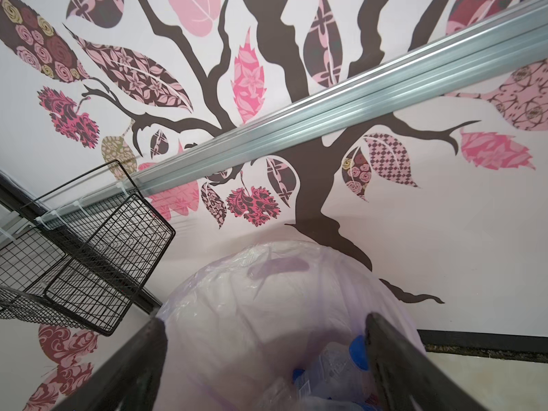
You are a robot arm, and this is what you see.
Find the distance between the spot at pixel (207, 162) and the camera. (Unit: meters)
0.264
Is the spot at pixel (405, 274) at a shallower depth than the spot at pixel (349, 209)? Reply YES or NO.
NO
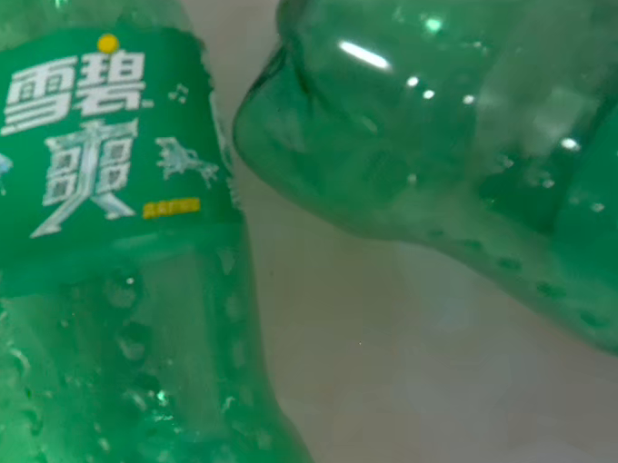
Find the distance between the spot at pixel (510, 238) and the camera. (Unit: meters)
0.108
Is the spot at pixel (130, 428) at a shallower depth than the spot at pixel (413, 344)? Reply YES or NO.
YES
